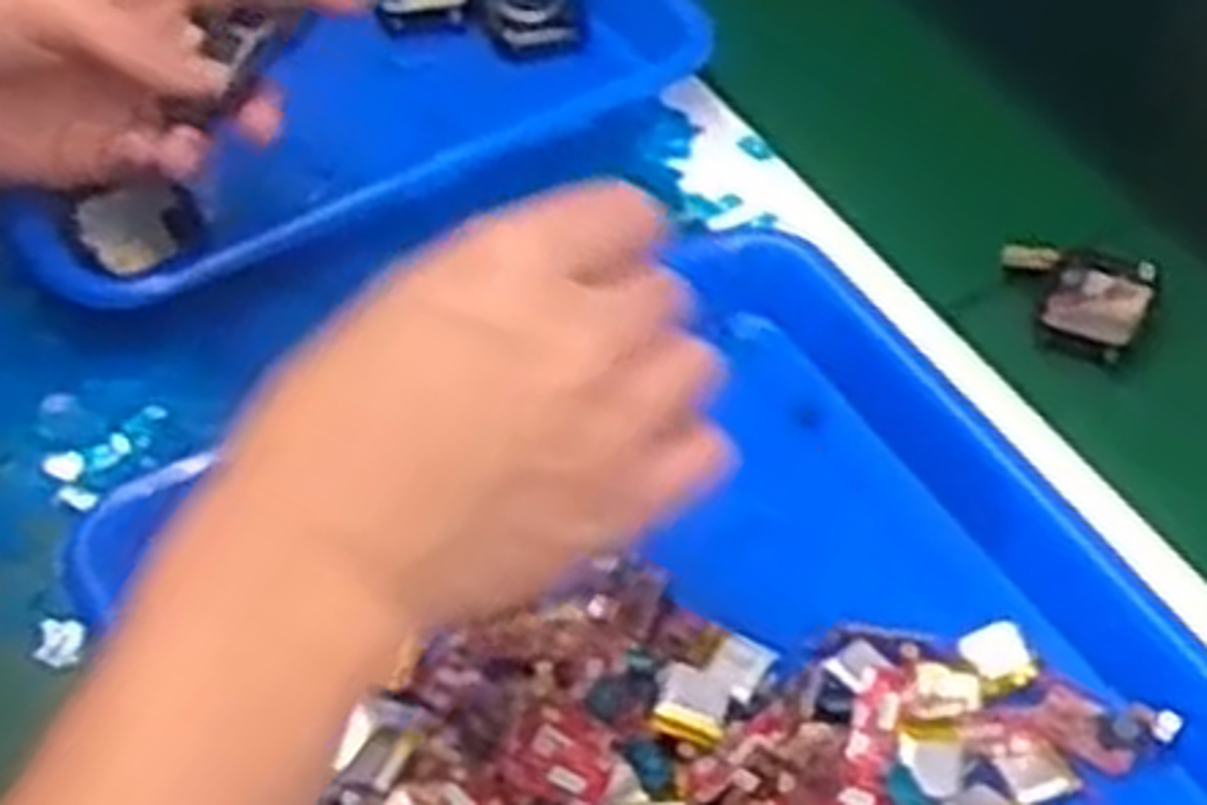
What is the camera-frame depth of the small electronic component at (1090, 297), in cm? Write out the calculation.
Opposite edges: (999, 262), (1159, 299)
True size across the line of sight ~ 5.6 cm
Size in the image = sqrt((1159 - 999)**2 + (299 - 262)**2) = 164 px
Focal length ~ 2060 px
Distance from the camera = focal length * true size / size in the image = 2060 * 5.6 / 164 = 70.3 cm
